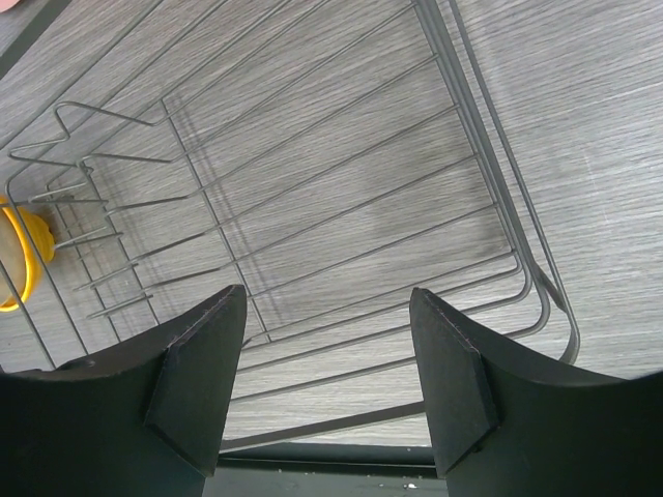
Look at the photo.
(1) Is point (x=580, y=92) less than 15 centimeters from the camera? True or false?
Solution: false
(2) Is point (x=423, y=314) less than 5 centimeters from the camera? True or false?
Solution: false
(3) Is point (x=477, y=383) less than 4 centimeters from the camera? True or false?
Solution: false
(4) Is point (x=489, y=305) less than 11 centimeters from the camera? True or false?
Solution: false
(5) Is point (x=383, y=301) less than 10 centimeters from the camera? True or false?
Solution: false
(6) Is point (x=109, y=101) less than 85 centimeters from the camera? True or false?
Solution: true
